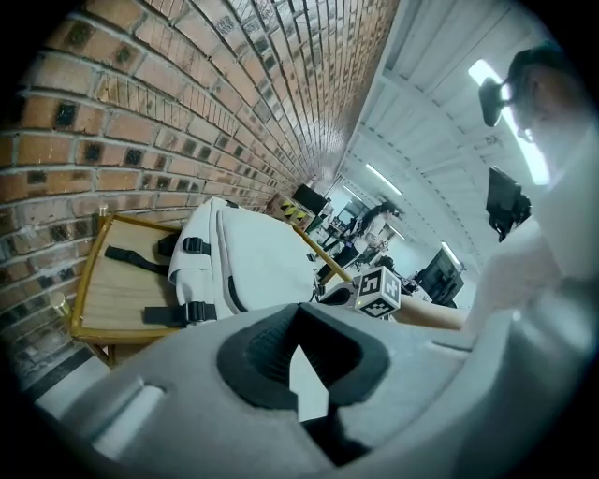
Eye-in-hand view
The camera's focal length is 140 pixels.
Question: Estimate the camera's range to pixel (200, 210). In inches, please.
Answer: Approximately 10.9 inches

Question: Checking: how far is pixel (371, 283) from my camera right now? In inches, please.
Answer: Approximately 10.3 inches

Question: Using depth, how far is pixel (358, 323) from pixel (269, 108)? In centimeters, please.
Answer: Approximately 68.7 centimeters

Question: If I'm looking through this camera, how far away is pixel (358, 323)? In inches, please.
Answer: Approximately 2.8 inches

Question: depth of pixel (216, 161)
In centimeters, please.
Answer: Approximately 43.2 centimeters

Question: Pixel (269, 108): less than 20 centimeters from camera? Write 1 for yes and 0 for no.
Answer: 0

